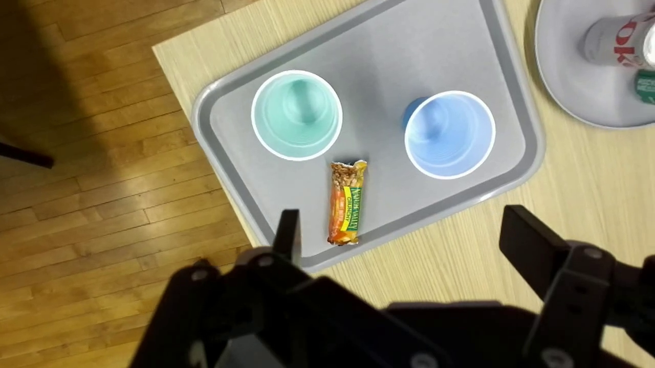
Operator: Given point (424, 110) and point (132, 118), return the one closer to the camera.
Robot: point (424, 110)
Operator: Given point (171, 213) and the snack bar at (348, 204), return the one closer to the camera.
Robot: snack bar at (348, 204)
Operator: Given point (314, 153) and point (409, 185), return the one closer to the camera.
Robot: point (314, 153)
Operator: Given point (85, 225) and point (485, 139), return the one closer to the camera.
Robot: point (485, 139)
